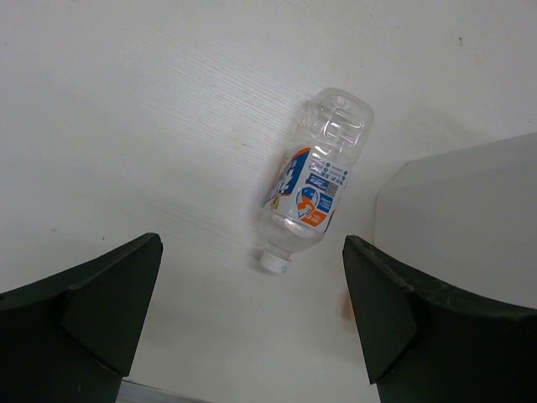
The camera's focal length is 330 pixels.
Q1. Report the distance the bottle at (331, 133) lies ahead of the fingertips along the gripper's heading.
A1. Looks like 221 millimetres.

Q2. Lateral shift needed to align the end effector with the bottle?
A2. Just about 83 millimetres to the right.

